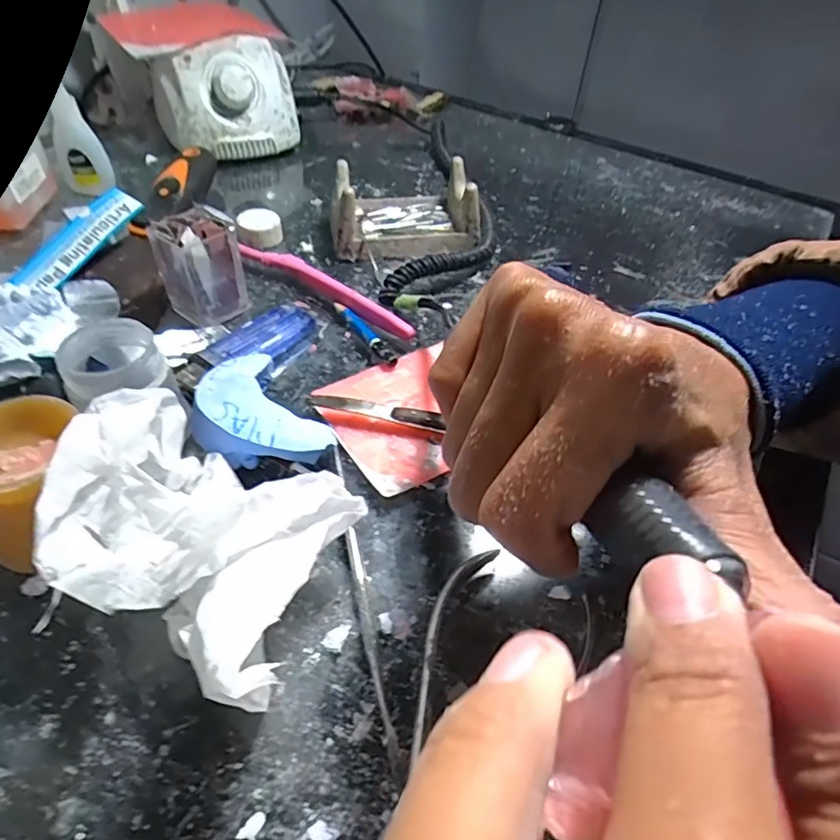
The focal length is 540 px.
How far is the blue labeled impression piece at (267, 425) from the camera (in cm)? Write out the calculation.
Edge pixels: (189, 431), (332, 431)
True size ≈ 6.4 cm
Size in the image = 332 - 189 = 143 px
Depth = focal length · true size / size in the image = 540 · 6.4 / 143 = 24.2 cm
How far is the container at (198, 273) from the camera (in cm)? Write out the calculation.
Edge pixels: (185, 210), (220, 323)
True size ≈ 6.5 cm
Size in the image = √((220 - 185)² + (323 - 210)²) = 118 px
Depth = focal length · true size / size in the image = 540 · 6.5 / 118 = 29.7 cm
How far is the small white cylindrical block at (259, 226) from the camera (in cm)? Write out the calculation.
Edge pixels: (236, 228), (282, 228)
True size ≈ 3.1 cm
Size in the image = 282 - 236 = 46 px
Depth = focal length · true size / size in the image = 540 · 3.1 / 46 = 36.4 cm
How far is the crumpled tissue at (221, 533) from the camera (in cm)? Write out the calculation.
Edge pixels: (52, 456), (305, 584)
True size ≈ 9.8 cm
Size in the image = √((305 - 52)² + (584 - 456)²) = 284 px
Depth = focal length · true size / size in the image = 540 · 9.8 / 284 = 18.6 cm
